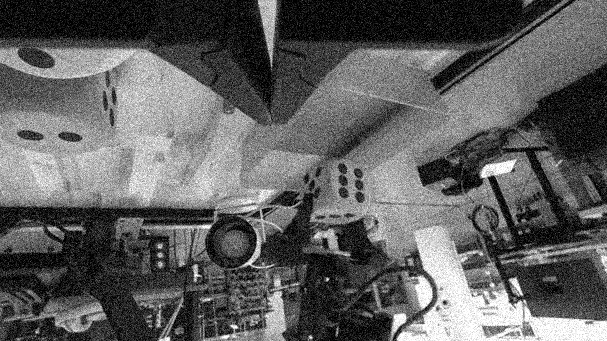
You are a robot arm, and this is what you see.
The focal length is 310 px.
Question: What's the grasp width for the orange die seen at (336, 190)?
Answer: 9.9 cm

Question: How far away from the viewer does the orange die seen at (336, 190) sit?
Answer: 39.5 cm

